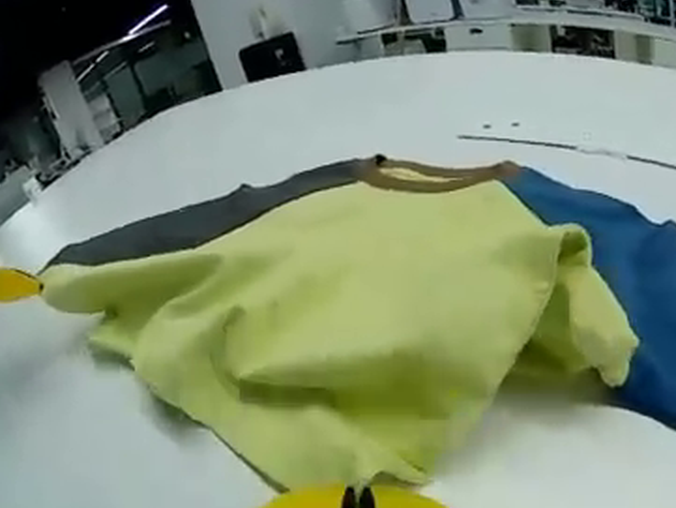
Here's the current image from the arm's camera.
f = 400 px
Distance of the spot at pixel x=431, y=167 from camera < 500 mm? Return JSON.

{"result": true}

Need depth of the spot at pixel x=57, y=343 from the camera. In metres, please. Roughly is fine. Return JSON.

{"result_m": 0.28}

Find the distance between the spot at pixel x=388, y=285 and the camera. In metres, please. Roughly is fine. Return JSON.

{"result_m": 0.17}

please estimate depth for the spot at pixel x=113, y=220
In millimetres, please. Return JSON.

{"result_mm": 497}

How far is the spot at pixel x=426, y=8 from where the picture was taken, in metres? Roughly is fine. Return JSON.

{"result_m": 1.94}

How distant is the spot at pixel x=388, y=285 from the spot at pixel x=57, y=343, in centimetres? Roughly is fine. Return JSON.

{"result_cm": 30}

